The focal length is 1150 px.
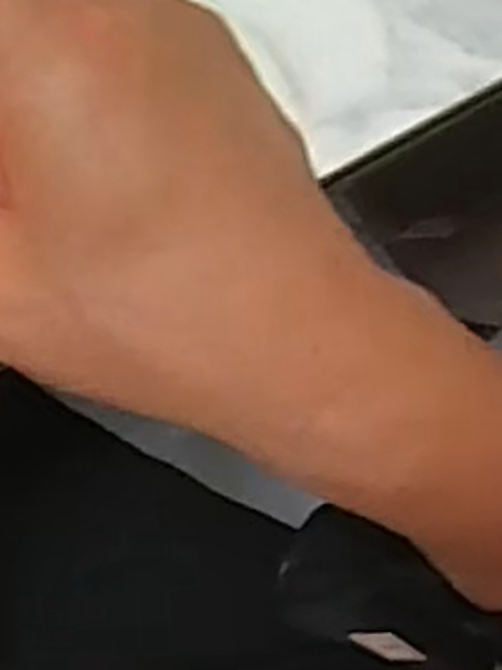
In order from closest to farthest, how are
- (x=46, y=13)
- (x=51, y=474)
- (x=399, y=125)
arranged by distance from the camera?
(x=46, y=13) → (x=399, y=125) → (x=51, y=474)

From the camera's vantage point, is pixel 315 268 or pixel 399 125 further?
pixel 399 125

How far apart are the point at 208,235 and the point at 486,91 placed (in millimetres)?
145

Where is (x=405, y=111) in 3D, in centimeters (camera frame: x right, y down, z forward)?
(4.3, -6.3, 33.6)

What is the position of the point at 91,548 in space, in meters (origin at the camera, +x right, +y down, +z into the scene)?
(-0.066, 0.088, 0.470)

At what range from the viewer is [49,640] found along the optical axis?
45.8 centimetres

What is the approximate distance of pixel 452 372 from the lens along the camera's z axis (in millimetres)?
251

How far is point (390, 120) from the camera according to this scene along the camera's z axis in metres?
0.335

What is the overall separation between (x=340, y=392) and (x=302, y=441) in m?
0.013

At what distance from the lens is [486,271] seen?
0.627 metres

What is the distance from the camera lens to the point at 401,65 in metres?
0.339

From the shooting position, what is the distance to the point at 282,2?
0.334m

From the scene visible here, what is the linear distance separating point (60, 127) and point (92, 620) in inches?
11.47

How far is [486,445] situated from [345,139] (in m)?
0.113

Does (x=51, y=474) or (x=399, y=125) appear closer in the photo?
(x=399, y=125)

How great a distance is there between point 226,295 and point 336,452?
41 mm

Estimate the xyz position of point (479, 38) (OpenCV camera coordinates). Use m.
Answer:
(0.064, -0.084, 0.344)

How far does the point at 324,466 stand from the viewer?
244 mm

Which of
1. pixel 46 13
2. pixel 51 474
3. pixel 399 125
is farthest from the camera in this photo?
pixel 51 474

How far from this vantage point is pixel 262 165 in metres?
0.243

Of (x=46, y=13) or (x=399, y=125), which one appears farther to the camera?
(x=399, y=125)

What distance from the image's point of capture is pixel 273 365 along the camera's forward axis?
0.772 feet

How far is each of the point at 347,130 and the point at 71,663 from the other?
0.252 metres
